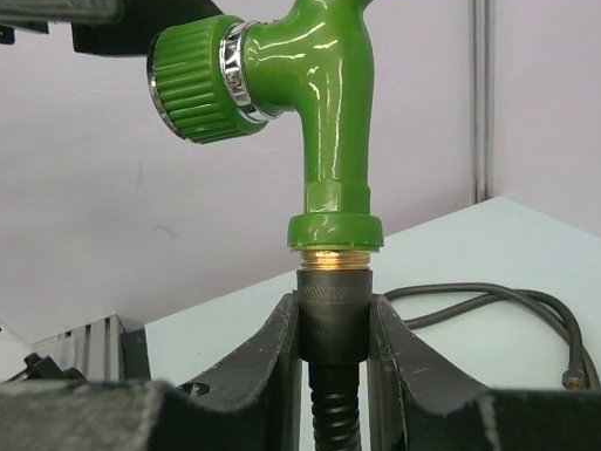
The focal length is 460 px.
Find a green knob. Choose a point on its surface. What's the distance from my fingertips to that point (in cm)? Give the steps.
Where the fingertips would meet: at (336, 304), depth ≈ 14.9 cm
Green knob: at (203, 102), depth ≈ 13.7 cm
Ahead = object depth - fingertip depth = 13.7 - 14.9 = -1.2 cm
Right of the fingertips ≈ -4.0 cm
Down from the fingertips ≈ -6.2 cm
Straight-line distance = √(ahead² + right² + down²) = √((-1.2)² + (-4.0)² + (-6.2)²) = 7.5 cm
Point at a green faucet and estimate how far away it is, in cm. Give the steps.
Position in the image: (226, 74)
Opposite edges: (151, 90), (370, 111)
Apparent size = √((370 - 151)² + (111 - 90)²) = 220 px
Physical size ≈ 6.8 cm
Depth = focal length · physical size / apparent size = 460 · 6.8 / 220 = 14.2 cm
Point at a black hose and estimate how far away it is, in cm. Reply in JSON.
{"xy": [581, 375], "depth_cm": 48.1}
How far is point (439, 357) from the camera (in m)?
0.093
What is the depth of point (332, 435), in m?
0.134
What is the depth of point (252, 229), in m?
0.787
